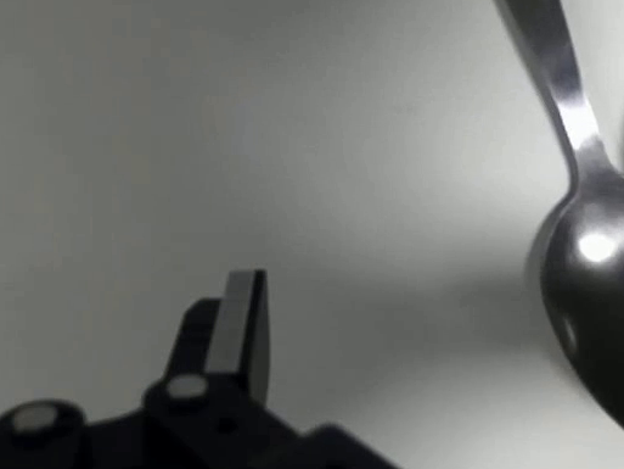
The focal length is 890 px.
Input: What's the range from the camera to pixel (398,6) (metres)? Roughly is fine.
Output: 0.18 metres or so.
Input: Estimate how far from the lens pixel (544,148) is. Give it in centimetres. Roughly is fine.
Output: That's 18 centimetres.
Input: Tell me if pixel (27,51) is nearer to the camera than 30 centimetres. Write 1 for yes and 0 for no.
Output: 1
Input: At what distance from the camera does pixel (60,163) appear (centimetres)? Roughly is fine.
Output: The depth is 19 centimetres.
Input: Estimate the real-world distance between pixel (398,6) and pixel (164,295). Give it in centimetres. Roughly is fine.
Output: Roughly 8 centimetres.
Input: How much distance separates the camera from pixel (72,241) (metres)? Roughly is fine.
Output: The camera is 0.20 metres from pixel (72,241).
